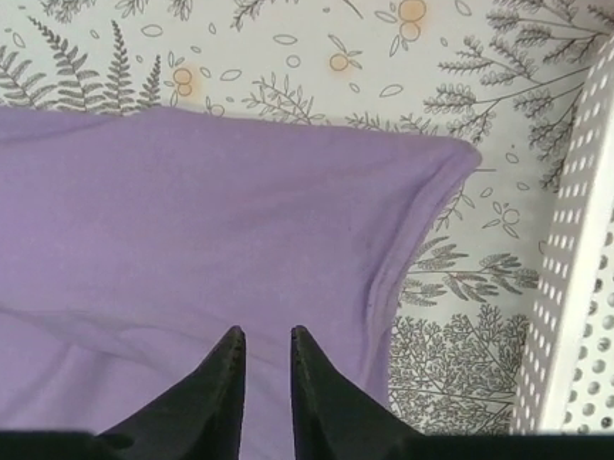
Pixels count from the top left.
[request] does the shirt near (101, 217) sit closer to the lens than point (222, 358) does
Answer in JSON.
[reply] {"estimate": false}
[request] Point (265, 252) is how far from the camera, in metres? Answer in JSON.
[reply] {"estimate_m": 0.291}
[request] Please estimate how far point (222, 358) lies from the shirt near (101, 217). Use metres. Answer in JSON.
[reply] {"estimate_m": 0.197}
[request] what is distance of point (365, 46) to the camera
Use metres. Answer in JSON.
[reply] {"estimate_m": 0.281}
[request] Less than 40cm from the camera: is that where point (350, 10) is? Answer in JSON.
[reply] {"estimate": true}
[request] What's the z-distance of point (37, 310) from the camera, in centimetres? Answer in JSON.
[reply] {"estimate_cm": 29.3}
